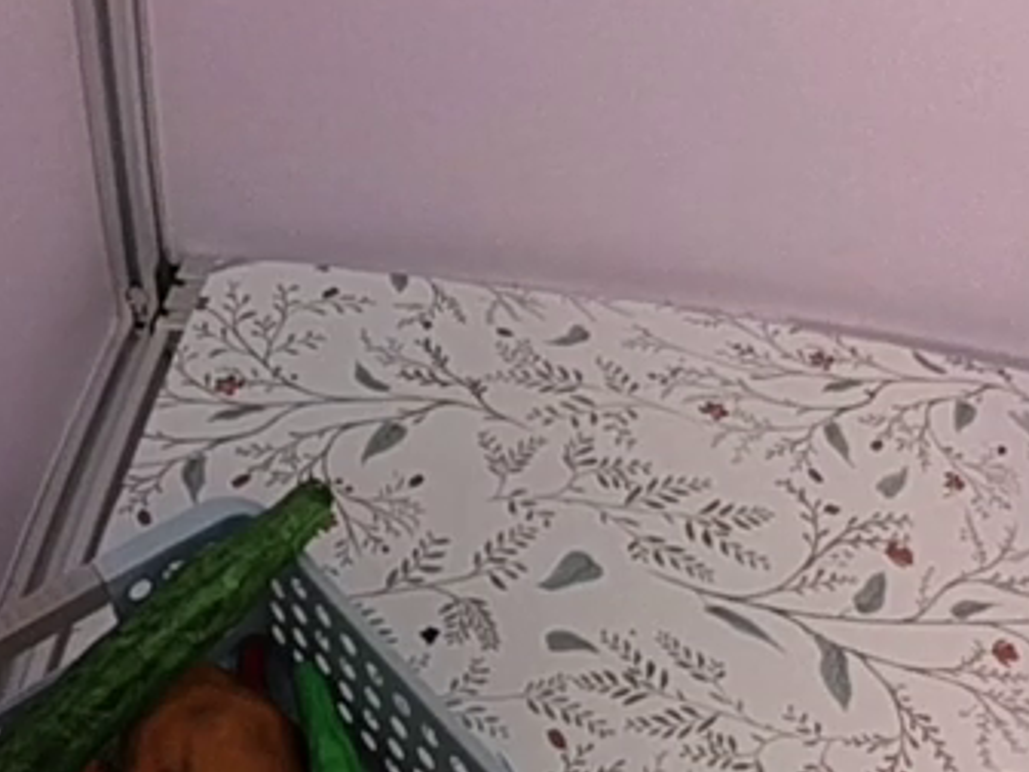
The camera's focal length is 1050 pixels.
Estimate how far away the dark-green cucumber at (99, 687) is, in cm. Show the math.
Real span: about 2.9 cm
Endpoints: (73, 659), (131, 722)
Span in pixels = sqrt((131 - 73)^2 + (722 - 659)^2) = 86 px
Depth = focal length * real span / span in pixels = 1050 * 2.9 / 86 = 35.4 cm
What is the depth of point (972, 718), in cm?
44.2
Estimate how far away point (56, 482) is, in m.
0.507
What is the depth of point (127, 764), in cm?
34.5
